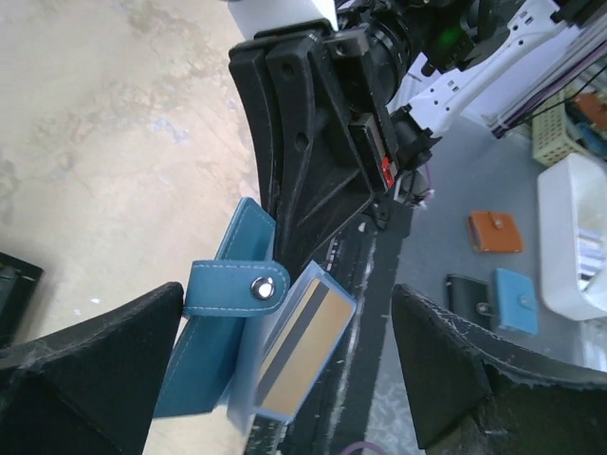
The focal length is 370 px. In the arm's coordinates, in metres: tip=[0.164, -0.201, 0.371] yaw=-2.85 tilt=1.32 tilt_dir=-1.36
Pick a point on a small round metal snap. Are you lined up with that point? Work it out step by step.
Small round metal snap: at (259, 286)
Where the gripper would land if it went straight down: (287, 292)
Error right in the picture ≈ -0.013 m
Error up in the picture ≈ 0.000 m
Picture right, in the arm's axes = (cos(yaw), sin(yaw)) = (cos(-2.85), sin(-2.85)) = (-0.958, -0.287)
Picture up, in the arm's axes = (-sin(yaw), cos(yaw)) = (0.287, -0.958)
Move = error right × picture right + error up × picture up = -0.013 × (-0.958, -0.287) + 0.000 × (0.287, -0.958) = (0.012, 0.004) m
Target = tip + move = (0.164, -0.201) + (0.012, 0.004) = (0.176, -0.197) m
Length of the move = √(0.012² + 0.004²) = 0.013 m
Lined up (within 0.02 m)? 0.013 < 0.02, so yes
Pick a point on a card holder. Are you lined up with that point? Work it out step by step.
Card holder: at (203, 370)
Where the gripper would land if it went straight down: (287, 292)
Error right in the picture ≈ -0.026 m
Error up in the picture ≈ -0.025 m
Picture right, in the arm's axes = (cos(yaw), sin(yaw)) = (cos(-2.85), sin(-2.85)) = (-0.958, -0.287)
Picture up, in the arm's axes = (-sin(yaw), cos(yaw)) = (0.287, -0.958)
Move = error right × picture right + error up × picture up = -0.026 × (-0.958, -0.287) + (-0.025) × (0.287, -0.958) = (0.018, 0.031) m
Target = tip + move = (0.164, -0.201) + (0.018, 0.031) = (0.182, -0.170) m
Length of the move = √(0.018² + 0.031²) = 0.036 m
Lined up (within 0.02 m)? 0.036 ≥ 0.02, so no
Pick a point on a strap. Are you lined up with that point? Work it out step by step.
Strap: at (229, 288)
Where the gripper would land if it went straight down: (287, 292)
Error right in the picture ≈ -0.023 m
Error up in the picture ≈ 0.000 m
Picture right, in the arm's axes = (cos(yaw), sin(yaw)) = (cos(-2.85), sin(-2.85)) = (-0.958, -0.287)
Picture up, in the arm's axes = (-sin(yaw), cos(yaw)) = (0.287, -0.958)
Move = error right × picture right + error up × picture up = -0.023 × (-0.958, -0.287) + 0.000 × (0.287, -0.958) = (0.022, 0.007) m
Target = tip + move = (0.164, -0.201) + (0.022, 0.007) = (0.186, -0.194) m
Length of the move = √(0.022² + 0.007²) = 0.023 m
Lined up (within 0.02 m)? 0.023 ≥ 0.02, so no
